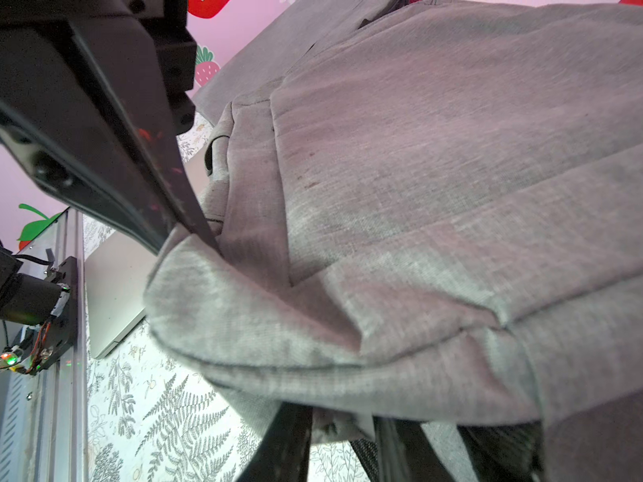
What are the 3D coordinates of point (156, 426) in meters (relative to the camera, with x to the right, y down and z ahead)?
(-0.165, 0.175, 0.290)

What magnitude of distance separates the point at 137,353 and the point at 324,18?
0.607 m

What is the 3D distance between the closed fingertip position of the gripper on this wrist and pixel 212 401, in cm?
23.2

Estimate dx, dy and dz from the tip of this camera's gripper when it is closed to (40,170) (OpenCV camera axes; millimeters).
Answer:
(-105, -72, 6)

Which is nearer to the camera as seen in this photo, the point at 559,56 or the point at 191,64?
the point at 191,64

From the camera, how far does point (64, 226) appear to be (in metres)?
0.640

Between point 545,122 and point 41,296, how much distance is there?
0.629 metres

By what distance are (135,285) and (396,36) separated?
0.438 metres

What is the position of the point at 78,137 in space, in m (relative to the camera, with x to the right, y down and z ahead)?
(-0.070, -0.028, 0.083)

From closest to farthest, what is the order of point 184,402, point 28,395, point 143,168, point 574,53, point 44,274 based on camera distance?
1. point 143,168
2. point 574,53
3. point 184,402
4. point 28,395
5. point 44,274

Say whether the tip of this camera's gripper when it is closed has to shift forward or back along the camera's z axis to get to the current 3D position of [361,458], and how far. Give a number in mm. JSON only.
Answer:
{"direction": "forward", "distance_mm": 93}

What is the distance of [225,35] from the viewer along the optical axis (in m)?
0.661

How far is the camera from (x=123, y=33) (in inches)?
3.46

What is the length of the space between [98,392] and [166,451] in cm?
14.6

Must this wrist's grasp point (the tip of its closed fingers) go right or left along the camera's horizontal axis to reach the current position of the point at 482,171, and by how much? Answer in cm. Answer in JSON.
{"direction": "right", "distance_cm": 5.2}

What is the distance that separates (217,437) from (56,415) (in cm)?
26.2

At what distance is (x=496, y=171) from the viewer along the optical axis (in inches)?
3.68

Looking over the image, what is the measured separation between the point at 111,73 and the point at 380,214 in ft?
0.307

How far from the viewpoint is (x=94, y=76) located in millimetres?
86

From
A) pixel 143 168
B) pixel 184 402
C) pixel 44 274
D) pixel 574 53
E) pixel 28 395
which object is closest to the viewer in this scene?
pixel 143 168

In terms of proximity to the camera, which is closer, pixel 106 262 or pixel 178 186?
pixel 178 186

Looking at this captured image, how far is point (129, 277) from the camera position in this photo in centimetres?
42.4

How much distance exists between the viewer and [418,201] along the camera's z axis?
0.096m

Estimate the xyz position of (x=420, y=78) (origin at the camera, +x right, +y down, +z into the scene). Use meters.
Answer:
(0.066, -0.099, 0.172)

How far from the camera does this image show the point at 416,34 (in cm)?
21.9

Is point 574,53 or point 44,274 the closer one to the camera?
point 574,53

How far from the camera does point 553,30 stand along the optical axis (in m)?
0.162
